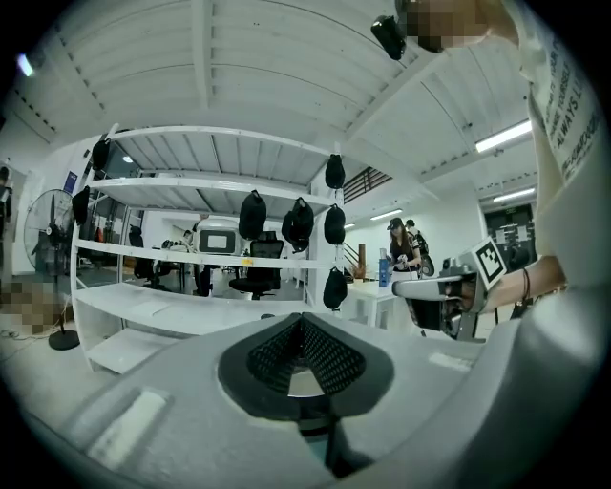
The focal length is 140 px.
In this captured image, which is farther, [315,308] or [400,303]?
[400,303]

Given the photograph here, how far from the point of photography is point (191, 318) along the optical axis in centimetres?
69.8

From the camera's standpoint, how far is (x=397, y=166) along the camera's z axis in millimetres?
2283

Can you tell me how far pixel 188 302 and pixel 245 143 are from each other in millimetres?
1308

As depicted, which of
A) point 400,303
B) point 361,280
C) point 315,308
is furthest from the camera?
point 400,303

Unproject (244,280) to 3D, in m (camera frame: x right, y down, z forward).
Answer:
(-0.689, 0.465, 1.674)

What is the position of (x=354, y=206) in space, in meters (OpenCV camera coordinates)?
(1.906, -1.273, 4.893)

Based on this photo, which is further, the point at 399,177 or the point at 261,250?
the point at 399,177

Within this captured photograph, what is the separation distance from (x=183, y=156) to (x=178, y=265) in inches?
94.33

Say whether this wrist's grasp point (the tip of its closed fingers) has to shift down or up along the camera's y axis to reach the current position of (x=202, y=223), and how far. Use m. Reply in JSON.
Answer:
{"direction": "up", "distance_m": 0.173}

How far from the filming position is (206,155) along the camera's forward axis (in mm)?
991

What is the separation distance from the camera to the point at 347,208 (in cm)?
514.0

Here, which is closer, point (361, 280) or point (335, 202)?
point (335, 202)

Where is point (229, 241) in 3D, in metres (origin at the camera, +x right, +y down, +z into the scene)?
(-0.470, -0.008, 0.893)

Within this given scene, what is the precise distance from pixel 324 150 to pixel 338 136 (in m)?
1.18

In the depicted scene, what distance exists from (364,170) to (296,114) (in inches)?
135.06

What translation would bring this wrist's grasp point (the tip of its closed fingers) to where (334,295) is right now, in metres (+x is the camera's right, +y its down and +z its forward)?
(0.192, 0.266, 0.714)

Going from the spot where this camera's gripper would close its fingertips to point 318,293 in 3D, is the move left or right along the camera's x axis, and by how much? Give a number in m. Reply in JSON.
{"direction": "right", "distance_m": 0.152}

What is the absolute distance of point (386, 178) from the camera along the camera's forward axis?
3.50m

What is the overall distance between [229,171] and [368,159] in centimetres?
207.6

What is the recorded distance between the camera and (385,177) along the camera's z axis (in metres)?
3.54

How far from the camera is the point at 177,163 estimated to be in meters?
1.03

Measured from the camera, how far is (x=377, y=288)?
4.403 ft

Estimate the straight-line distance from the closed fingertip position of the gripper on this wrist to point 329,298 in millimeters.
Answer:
799

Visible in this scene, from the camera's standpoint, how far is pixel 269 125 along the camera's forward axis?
1469 millimetres

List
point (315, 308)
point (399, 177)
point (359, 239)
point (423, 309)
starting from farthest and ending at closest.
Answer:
point (359, 239) > point (399, 177) > point (315, 308) > point (423, 309)

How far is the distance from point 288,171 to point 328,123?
1187 millimetres
